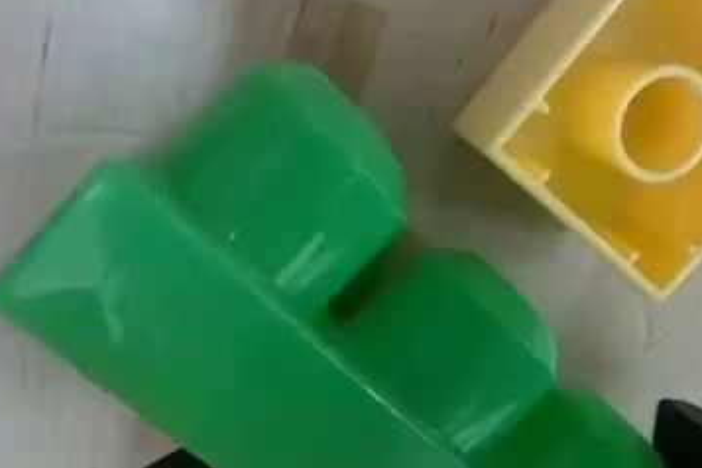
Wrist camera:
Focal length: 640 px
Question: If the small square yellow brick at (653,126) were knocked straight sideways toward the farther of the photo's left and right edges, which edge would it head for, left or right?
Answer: Left.

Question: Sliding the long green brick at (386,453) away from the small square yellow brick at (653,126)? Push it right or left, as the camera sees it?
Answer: Left.

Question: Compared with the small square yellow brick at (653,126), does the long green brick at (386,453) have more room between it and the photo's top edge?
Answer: Yes.

